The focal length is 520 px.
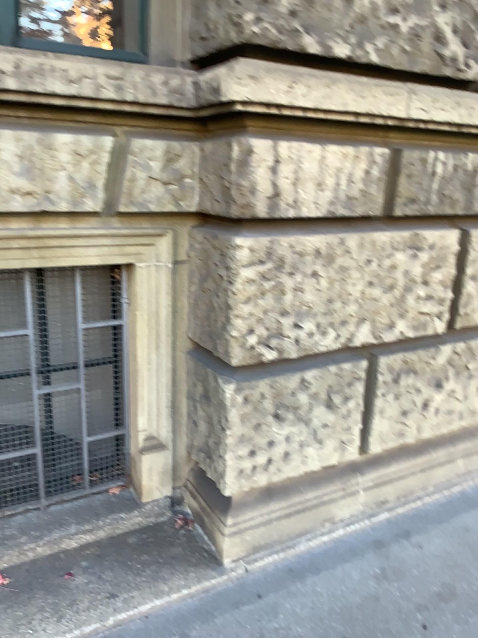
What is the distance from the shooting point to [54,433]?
82.9 inches

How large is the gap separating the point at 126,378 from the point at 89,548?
665 millimetres

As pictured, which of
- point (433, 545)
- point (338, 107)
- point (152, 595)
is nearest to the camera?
point (338, 107)

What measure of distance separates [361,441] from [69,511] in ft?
4.05

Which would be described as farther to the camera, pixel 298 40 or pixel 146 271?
pixel 146 271

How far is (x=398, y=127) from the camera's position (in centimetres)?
194

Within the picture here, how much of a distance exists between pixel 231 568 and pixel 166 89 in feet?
5.74

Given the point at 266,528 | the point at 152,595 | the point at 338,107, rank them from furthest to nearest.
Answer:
the point at 266,528, the point at 152,595, the point at 338,107

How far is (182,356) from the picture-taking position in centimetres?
214

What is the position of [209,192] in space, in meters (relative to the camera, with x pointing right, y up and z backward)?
(-0.10, 0.42, -1.82)

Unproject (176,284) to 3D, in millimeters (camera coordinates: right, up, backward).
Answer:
(-241, 109, -2064)

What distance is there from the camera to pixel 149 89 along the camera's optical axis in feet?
5.58

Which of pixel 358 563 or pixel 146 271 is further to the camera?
pixel 358 563

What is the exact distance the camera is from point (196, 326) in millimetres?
2064

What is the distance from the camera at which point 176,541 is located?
2.11 m

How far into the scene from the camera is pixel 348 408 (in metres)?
2.14

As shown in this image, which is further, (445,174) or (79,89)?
(445,174)

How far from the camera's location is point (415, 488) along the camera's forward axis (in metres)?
2.47

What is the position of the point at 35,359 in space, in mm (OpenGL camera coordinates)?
(-767, -177, -1981)

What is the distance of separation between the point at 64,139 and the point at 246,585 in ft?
5.58

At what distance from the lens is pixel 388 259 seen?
203 cm

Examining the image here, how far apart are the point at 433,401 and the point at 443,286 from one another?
55 centimetres

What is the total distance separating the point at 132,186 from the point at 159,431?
100 cm
